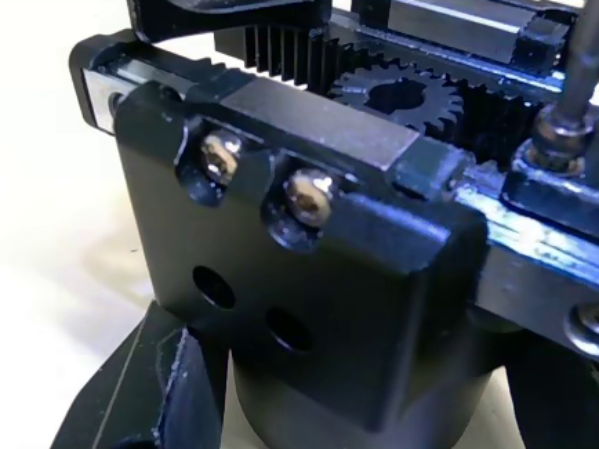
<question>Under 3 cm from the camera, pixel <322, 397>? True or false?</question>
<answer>False.</answer>
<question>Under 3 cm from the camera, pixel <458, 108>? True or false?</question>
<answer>False.</answer>
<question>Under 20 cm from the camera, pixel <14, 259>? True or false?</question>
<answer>True.</answer>
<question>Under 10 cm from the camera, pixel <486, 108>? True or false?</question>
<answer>True.</answer>
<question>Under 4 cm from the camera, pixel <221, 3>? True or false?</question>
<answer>False.</answer>
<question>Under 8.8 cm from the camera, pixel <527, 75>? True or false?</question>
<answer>True.</answer>
